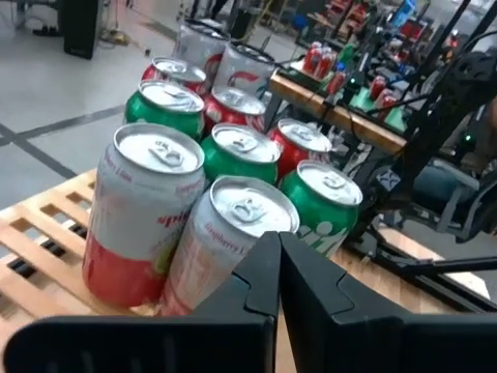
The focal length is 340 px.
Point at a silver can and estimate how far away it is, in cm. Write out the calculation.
Pixel: (245, 68)
Edges: (221, 62), (269, 79)
Size in pixels = sqrt((269 - 221)**2 + (79 - 62)**2) = 51 px
Physical size ~ 5.4 cm
Depth = focal length * physical size / size in pixels = 340 * 5.4 / 51 = 36.0 cm
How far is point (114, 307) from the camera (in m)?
0.242
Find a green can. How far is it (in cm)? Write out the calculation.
Pixel: (324, 195)
Edges: (282, 180), (352, 227)
Size in pixels = sqrt((352 - 282)**2 + (227 - 180)**2) = 84 px
Physical size ~ 6.2 cm
Depth = focal length * physical size / size in pixels = 340 * 6.2 / 84 = 25.1 cm
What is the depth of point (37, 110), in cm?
216.0
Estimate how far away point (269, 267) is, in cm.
7.7
